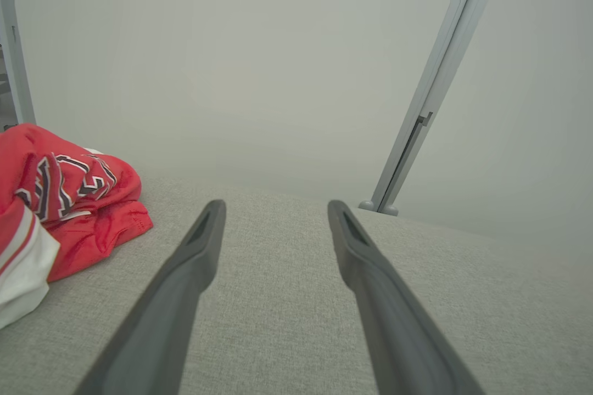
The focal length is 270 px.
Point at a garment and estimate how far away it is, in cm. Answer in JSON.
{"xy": [16, 219], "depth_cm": 18.0}
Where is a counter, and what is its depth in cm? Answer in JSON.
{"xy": [483, 274], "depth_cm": 33.7}
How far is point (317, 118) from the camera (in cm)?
64.9
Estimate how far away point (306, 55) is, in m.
0.586
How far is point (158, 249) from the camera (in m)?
0.274
